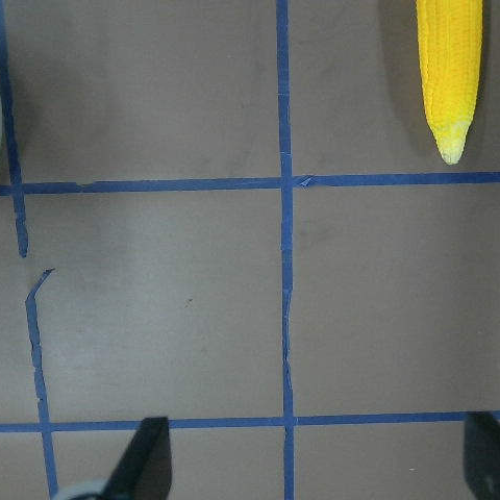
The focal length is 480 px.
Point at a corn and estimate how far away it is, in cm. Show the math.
Pixel: (449, 74)
Edge pixels: (421, 82), (479, 82)
Apparent span = 479 - 421 = 58 px
Physical span: about 4.5 cm
Distance from the camera = focal length * physical span / apparent span = 480 * 4.5 / 58 = 37.2 cm
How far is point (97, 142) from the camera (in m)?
0.429
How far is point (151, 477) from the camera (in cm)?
12.6
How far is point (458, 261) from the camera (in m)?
0.458
